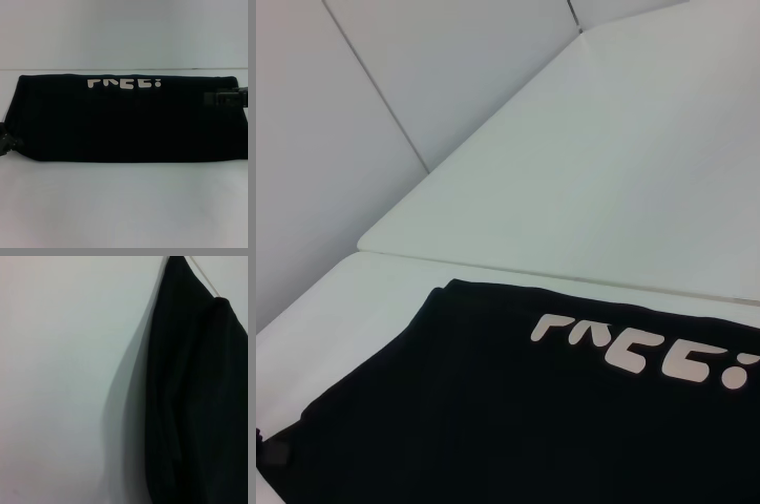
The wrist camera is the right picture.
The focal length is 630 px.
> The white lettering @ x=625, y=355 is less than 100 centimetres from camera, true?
Yes
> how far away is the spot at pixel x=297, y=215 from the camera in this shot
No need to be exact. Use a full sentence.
The estimated depth of the spot at pixel x=297, y=215 from the camera is 82 centimetres.
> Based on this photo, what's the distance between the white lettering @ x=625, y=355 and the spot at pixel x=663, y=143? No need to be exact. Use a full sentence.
A straight line from the white lettering @ x=625, y=355 to the spot at pixel x=663, y=143 would be 29 centimetres long.
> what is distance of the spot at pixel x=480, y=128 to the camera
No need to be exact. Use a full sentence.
Seen from the camera, the spot at pixel x=480, y=128 lies at a depth of 96 centimetres.
